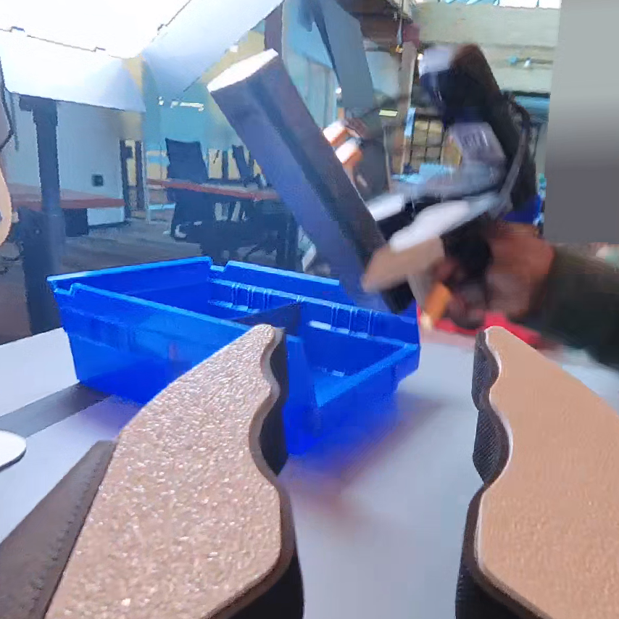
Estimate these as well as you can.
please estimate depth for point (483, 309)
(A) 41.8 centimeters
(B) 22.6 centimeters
(A) 41.8 centimeters
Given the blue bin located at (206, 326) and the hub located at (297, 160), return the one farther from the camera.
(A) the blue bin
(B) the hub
(A) the blue bin
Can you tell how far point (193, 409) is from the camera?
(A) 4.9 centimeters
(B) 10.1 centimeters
(B) 10.1 centimeters
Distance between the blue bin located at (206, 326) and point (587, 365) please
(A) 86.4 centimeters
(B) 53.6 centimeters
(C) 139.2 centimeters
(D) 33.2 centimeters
(B) 53.6 centimeters
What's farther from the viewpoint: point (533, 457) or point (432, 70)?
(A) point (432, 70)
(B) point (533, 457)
(A) point (432, 70)
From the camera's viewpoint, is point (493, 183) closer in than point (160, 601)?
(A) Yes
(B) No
(B) No
